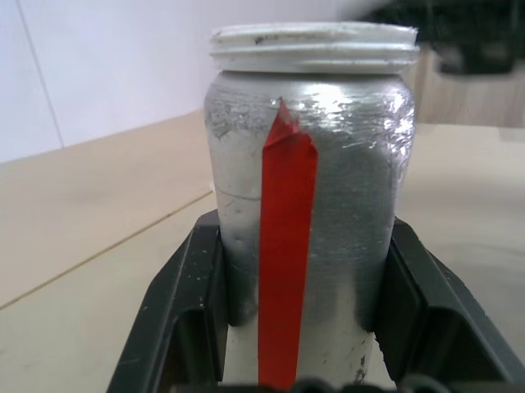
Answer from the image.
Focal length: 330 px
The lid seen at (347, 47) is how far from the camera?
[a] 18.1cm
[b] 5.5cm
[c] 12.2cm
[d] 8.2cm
b
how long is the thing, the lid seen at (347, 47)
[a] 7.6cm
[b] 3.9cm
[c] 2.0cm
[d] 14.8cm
b
